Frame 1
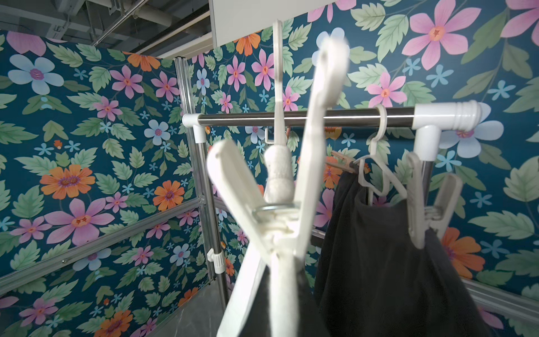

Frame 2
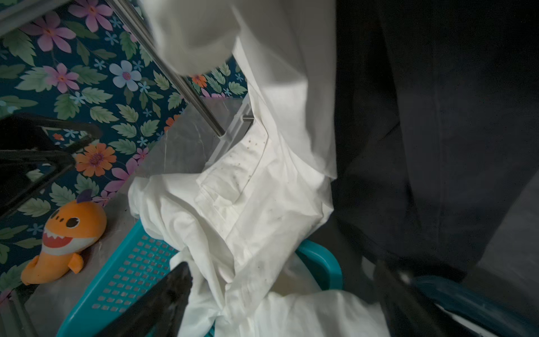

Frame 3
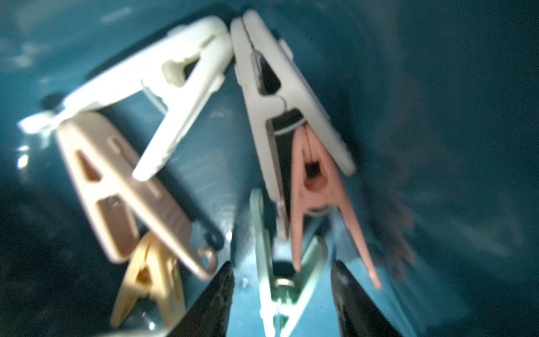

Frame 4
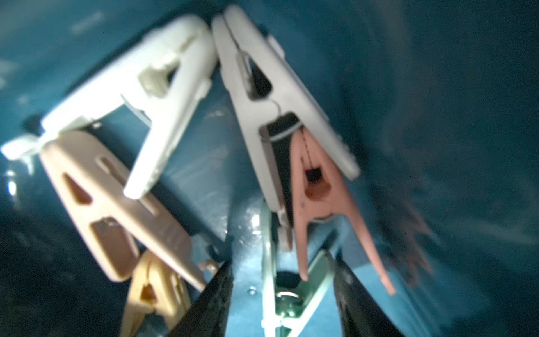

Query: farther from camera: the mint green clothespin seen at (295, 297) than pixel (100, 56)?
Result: Yep
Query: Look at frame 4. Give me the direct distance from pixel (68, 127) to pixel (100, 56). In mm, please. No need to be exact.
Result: 25
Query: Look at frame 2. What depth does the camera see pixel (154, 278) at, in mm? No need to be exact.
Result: 359
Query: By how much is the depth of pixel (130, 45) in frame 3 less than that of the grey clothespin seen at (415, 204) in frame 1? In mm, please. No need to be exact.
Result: 90
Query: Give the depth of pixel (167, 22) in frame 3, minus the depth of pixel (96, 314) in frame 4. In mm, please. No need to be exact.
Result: -29
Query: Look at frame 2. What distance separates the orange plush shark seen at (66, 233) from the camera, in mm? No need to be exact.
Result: 438
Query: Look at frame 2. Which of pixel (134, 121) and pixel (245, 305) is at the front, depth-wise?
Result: pixel (245, 305)
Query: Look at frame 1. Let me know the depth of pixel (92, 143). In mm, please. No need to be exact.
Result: 576
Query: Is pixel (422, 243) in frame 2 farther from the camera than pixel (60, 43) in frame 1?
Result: Nope
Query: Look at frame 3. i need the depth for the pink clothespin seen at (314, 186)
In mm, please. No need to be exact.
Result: 73
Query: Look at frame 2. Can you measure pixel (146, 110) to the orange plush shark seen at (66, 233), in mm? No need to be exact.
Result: 430
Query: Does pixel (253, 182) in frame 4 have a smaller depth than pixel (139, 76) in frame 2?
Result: Yep
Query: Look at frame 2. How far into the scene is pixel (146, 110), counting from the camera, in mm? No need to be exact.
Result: 705
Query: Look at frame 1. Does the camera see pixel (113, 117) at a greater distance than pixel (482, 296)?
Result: Yep
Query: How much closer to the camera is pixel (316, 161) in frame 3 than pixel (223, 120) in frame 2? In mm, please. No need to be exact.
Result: 561
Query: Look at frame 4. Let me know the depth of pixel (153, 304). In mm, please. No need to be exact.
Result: 83
